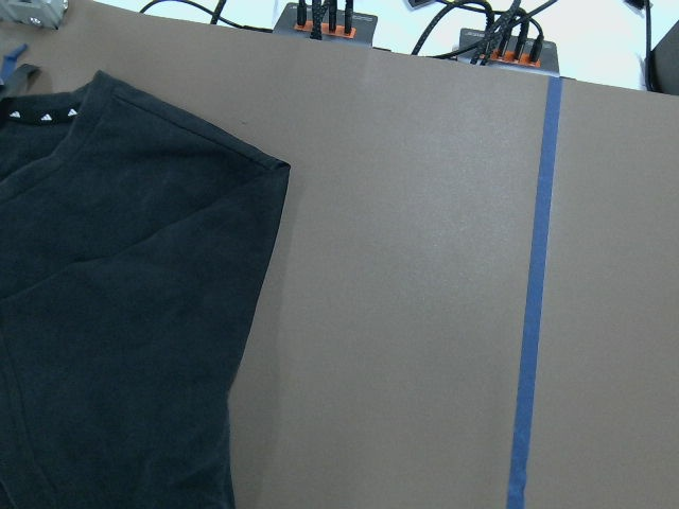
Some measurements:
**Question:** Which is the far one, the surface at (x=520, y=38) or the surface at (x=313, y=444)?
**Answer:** the surface at (x=520, y=38)

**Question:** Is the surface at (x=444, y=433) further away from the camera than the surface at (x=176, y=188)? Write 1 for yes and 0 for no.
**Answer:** 0

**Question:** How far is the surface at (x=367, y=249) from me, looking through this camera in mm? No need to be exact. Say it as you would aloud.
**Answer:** three hundred twenty-four millimetres

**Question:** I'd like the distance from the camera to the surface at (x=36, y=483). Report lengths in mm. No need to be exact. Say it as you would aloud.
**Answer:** two hundred seventy-nine millimetres

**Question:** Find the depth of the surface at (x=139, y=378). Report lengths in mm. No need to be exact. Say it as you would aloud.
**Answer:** two hundred ninety-eight millimetres

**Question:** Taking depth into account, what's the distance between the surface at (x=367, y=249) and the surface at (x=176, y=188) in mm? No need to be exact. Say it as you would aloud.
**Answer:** one hundred thirty-seven millimetres

